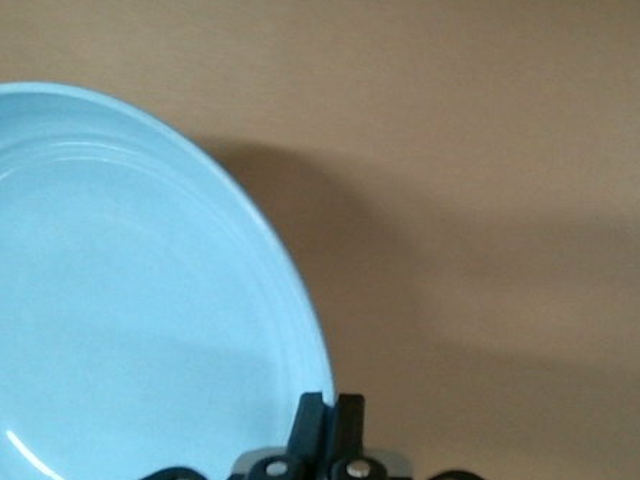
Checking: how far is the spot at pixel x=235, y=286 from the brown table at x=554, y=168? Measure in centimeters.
approximately 15.5 cm

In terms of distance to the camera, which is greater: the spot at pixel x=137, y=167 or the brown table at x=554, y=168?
the brown table at x=554, y=168

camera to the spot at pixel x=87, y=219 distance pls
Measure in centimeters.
approximately 16.4 cm

